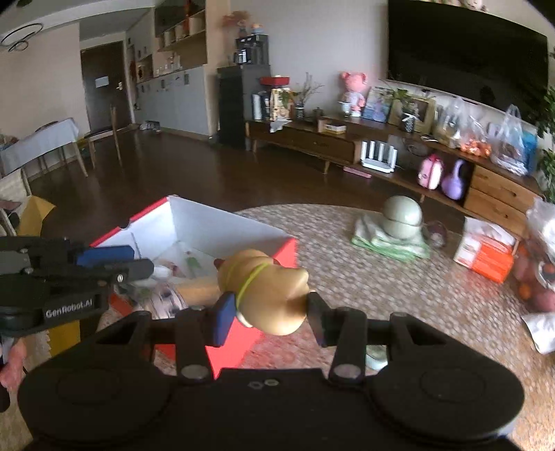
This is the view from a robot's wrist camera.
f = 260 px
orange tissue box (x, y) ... x=486, y=254
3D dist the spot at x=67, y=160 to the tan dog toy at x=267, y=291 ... 431.6 cm
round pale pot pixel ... x=401, y=217
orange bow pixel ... not in the image
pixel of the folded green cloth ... x=388, y=243
